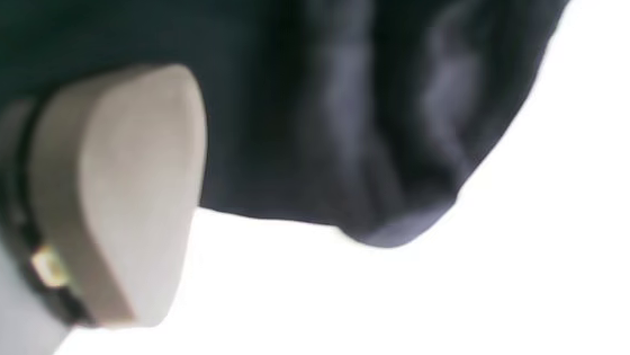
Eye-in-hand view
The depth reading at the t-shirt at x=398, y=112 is 20 centimetres.
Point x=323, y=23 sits 17 centimetres from the camera.
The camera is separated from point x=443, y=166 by 21 centimetres.
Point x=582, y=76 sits 20 centimetres from the camera.
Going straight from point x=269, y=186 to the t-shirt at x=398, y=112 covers 5 centimetres.
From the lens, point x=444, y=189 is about 21 centimetres away.
